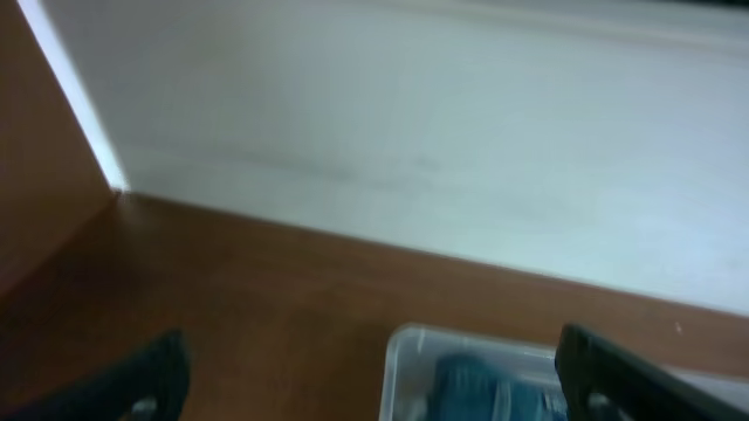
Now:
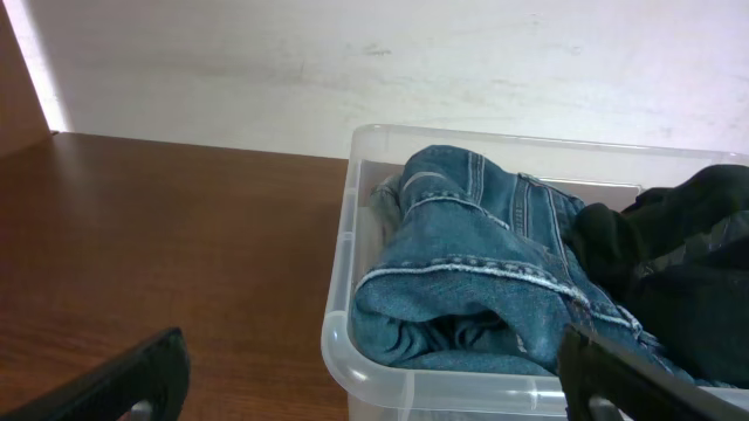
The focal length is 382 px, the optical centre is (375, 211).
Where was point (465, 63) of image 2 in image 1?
[516, 177]
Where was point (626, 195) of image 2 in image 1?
hidden
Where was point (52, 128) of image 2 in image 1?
[115, 187]
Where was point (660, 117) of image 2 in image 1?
[727, 244]
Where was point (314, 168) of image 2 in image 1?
[354, 257]
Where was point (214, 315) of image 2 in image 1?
out of view
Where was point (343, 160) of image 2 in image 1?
[383, 243]
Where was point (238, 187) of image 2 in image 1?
[282, 288]
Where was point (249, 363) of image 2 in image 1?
out of view
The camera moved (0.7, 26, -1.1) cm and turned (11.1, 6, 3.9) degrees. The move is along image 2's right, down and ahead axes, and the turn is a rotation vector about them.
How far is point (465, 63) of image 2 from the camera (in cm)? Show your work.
Same point in image 1: (516, 177)
Lens distortion: small
Without the rotation = (516, 177) rotated by (-11.1, -6, -3.9) degrees = (472, 243)
Disparity in y = 243 - 63 = 180 px
Pixels from centre = 243 - 211 = 32 px
Depth = (focal length × move down - pixels from centre × move ahead) / disparity = (382 × 26 - 32 × (-1.1)) / 180 = (9932 - (-35.2)) / 180 = 9967.2 / 180 = 55.4 cm
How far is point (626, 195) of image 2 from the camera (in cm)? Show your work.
Same point in image 1: hidden, so can't triangulate
Depth by eye ≈ 38.2 cm
